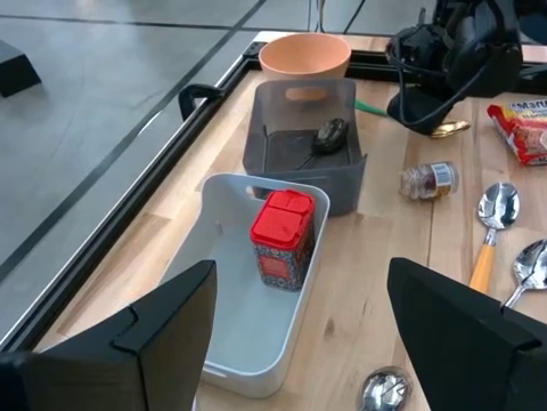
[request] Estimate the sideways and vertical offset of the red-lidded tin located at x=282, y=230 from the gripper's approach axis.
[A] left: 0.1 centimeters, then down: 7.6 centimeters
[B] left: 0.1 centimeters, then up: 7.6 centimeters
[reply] A
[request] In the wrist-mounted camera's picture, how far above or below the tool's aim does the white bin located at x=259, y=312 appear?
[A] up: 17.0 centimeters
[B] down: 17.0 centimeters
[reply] B
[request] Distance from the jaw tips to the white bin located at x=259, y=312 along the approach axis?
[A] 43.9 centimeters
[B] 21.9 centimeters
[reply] B
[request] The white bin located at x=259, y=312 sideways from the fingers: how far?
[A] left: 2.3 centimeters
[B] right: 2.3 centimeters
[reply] A
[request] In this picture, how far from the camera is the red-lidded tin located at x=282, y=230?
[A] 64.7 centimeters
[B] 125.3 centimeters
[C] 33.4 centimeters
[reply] C
